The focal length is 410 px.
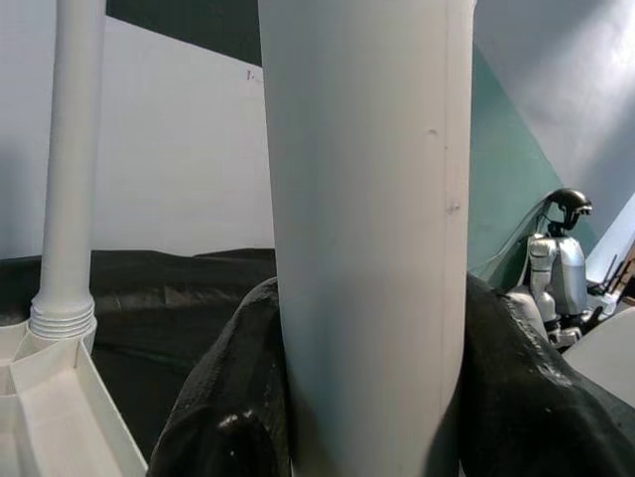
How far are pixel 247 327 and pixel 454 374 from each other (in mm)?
35

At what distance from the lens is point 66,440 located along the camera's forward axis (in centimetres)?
29.3

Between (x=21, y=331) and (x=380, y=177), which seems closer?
(x=380, y=177)

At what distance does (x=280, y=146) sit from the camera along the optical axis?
0.06 meters

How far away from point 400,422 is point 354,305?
0.065 feet

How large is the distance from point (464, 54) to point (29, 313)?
51.2cm

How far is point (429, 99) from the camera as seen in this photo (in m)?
0.06

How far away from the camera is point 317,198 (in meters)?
0.06

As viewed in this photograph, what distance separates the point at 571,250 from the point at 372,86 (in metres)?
1.34

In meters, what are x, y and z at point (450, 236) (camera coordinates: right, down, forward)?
(0.020, -0.001, 0.061)

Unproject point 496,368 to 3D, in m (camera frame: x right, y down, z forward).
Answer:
(0.026, 0.019, 0.061)

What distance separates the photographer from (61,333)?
14.98 inches

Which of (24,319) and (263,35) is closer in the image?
(263,35)

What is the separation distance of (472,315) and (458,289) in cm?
1.0

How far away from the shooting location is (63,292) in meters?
0.39

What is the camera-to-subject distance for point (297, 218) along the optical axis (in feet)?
0.21

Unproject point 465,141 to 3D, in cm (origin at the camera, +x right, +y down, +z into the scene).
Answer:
(2.2, -1.5, 6.2)

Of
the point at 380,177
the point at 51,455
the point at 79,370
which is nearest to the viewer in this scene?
the point at 380,177

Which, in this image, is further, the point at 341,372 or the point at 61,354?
the point at 61,354

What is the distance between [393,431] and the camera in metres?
0.06

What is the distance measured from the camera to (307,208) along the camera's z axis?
6.1 centimetres

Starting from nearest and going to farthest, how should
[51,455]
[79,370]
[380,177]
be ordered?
[380,177], [51,455], [79,370]

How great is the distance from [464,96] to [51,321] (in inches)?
17.19
